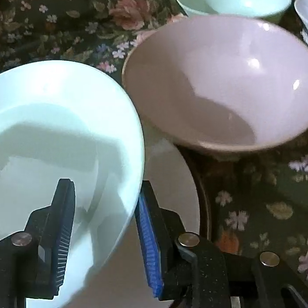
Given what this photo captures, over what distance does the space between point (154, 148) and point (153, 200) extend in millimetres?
83

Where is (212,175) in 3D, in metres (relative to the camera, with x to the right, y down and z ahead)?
(0.044, 0.016, 0.197)

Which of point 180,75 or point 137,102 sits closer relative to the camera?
point 137,102

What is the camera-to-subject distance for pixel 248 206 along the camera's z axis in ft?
0.58

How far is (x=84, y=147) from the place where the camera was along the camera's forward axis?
0.483 ft

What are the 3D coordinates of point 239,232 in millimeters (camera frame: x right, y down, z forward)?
(58, 52, 168)

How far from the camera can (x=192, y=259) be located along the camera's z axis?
78 mm

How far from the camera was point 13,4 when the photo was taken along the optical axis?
286mm

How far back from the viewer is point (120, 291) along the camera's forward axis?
143 mm

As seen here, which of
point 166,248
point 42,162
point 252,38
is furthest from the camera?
point 252,38

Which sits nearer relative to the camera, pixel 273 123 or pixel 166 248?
pixel 166 248

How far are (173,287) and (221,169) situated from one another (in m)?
0.14

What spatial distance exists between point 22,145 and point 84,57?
0.644ft

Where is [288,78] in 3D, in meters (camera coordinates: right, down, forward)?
(0.117, -0.059, 0.204)

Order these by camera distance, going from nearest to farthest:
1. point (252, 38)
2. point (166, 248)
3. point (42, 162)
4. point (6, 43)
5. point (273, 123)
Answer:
point (166, 248) → point (42, 162) → point (273, 123) → point (252, 38) → point (6, 43)

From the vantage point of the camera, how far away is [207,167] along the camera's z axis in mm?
202

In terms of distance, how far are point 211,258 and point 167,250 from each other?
0.56 inches

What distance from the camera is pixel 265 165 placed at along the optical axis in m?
0.20

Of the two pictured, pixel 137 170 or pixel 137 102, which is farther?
pixel 137 102

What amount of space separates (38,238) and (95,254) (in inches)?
1.47

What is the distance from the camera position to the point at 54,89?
0.566ft

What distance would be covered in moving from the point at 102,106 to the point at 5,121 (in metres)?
0.08

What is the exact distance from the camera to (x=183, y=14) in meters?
0.35
